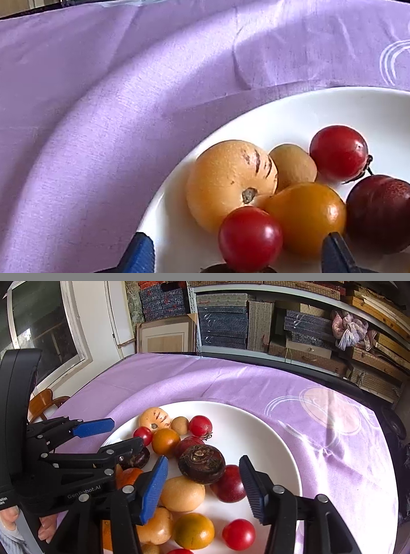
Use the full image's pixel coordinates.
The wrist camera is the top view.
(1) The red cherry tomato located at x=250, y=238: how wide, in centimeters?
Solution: 2.6 cm.
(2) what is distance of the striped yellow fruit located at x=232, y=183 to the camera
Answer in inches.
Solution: 6.3 in.
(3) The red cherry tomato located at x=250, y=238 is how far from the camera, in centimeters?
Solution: 13.9 cm.
